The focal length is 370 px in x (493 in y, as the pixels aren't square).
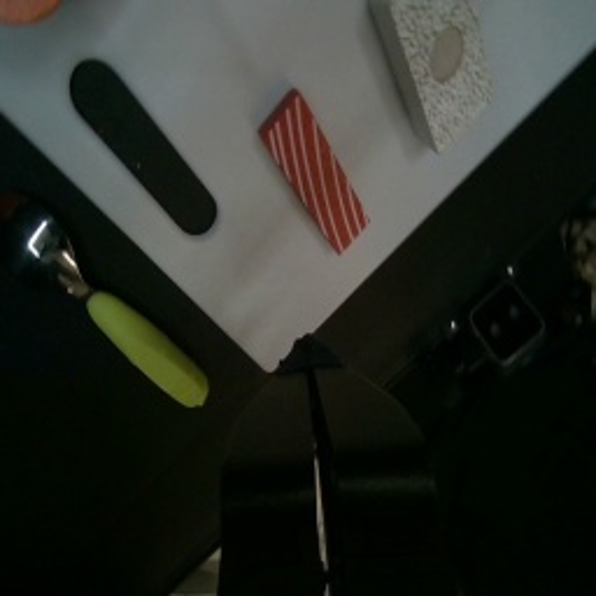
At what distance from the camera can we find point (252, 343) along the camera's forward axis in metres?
0.242

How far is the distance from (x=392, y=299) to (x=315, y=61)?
140 mm

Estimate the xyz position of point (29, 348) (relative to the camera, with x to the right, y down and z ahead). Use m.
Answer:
(-0.143, 0.019, 0.192)

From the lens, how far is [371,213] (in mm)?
220

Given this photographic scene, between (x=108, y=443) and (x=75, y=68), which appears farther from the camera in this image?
(x=108, y=443)

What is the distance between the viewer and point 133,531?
30.3 cm

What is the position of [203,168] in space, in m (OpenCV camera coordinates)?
(-0.046, -0.048, 0.176)

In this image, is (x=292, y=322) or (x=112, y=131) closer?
(x=112, y=131)

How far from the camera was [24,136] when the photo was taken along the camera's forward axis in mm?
146

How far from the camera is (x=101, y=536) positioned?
0.293 m

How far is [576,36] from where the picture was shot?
0.668 ft

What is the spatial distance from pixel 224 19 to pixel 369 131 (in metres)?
0.083

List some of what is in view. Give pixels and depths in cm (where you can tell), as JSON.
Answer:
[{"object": "salmon", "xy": [310, 171]}, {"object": "white board", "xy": [210, 94], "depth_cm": 16.1}, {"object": "rice", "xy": [443, 59]}]

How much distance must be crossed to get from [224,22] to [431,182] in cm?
13.8

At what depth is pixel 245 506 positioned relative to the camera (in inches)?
2.75

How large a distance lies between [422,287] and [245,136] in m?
0.158

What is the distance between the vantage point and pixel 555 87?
0.216 metres
